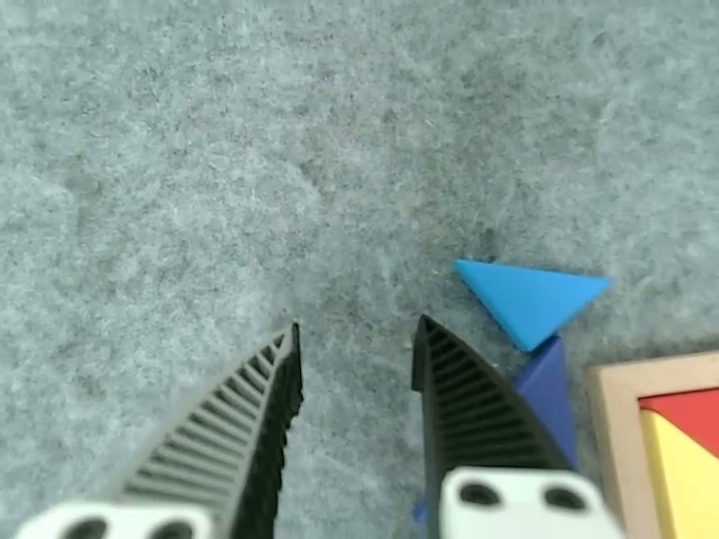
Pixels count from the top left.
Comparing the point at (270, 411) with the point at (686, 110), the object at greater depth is the point at (686, 110).
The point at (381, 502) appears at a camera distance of 14.7 centimeters.
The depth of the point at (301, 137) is 16.5 centimeters.
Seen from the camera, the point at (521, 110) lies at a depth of 17.1 centimeters.
